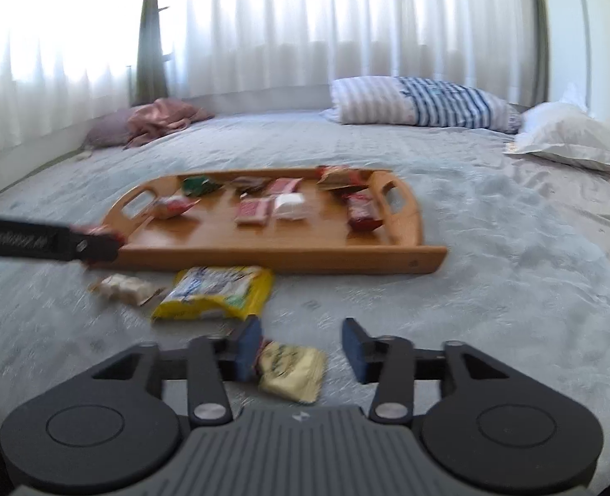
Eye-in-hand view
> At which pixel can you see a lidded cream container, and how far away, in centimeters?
This image doesn't seem to have a lidded cream container in it.
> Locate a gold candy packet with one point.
(290, 371)
